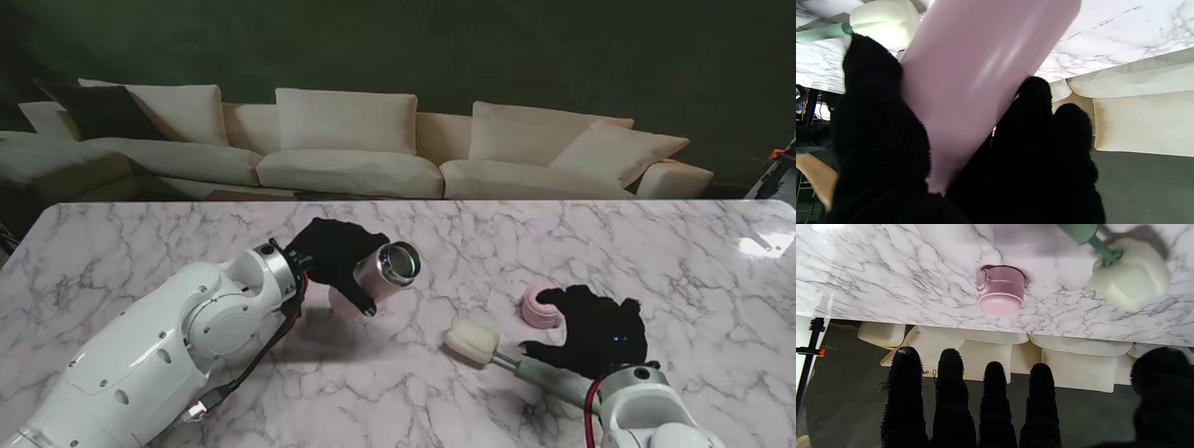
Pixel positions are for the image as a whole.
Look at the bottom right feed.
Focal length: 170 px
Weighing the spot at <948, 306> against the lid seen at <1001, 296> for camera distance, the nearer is the lid seen at <1001, 296>.
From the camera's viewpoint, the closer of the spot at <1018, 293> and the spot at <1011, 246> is the spot at <1011, 246>.
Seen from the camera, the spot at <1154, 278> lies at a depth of 15 centimeters.
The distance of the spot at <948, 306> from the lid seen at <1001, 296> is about 18 centimeters.
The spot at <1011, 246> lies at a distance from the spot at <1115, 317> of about 30 centimeters.
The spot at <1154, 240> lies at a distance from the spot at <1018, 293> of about 14 centimeters.
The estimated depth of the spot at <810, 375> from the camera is 50 centimeters.
